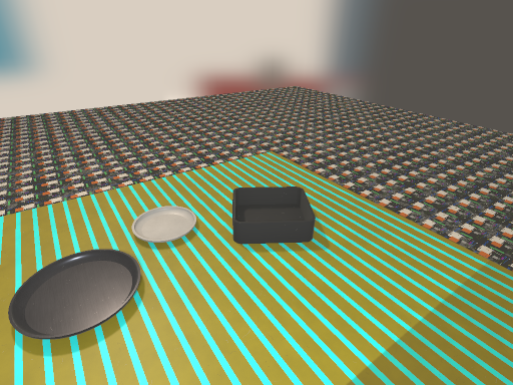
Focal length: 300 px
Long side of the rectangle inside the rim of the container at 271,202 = 163 mm
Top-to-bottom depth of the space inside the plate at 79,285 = 15 mm
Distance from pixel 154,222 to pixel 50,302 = 254 mm
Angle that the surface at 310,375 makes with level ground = 0°
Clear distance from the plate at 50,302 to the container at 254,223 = 192 mm
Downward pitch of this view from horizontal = 29°
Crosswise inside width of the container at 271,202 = 145 mm
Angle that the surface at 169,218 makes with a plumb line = 88°
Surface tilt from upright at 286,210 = 90°
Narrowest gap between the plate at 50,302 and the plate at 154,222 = 51 mm
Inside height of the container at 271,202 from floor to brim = 47 mm
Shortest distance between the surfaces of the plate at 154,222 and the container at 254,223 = 82 mm
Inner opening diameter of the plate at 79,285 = 183 mm
